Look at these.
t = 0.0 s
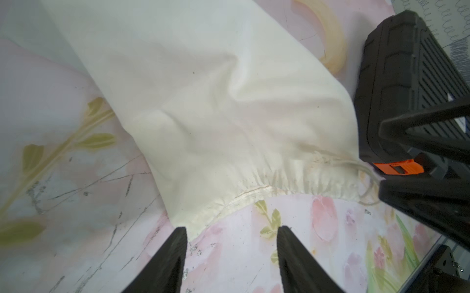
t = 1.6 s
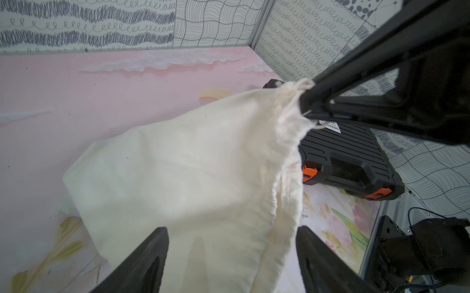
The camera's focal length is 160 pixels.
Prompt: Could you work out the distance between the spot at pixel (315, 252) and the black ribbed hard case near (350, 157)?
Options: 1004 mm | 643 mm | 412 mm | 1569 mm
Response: 412 mm

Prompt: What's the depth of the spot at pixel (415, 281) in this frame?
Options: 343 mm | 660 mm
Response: 343 mm

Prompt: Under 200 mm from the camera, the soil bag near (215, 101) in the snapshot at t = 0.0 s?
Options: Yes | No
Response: Yes

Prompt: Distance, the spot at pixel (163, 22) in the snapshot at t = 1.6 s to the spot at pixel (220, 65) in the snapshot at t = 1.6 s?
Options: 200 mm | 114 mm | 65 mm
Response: 200 mm

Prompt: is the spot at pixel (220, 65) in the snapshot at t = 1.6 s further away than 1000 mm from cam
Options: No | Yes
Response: No

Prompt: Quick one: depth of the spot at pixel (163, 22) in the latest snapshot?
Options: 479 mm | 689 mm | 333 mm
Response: 479 mm

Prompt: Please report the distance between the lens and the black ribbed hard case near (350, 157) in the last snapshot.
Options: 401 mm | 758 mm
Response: 401 mm

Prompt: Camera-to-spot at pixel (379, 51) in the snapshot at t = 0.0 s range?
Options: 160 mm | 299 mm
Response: 299 mm

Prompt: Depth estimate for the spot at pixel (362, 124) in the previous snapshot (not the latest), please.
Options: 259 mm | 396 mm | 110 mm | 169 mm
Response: 259 mm

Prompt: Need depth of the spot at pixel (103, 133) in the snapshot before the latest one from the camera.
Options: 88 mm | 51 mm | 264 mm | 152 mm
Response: 152 mm

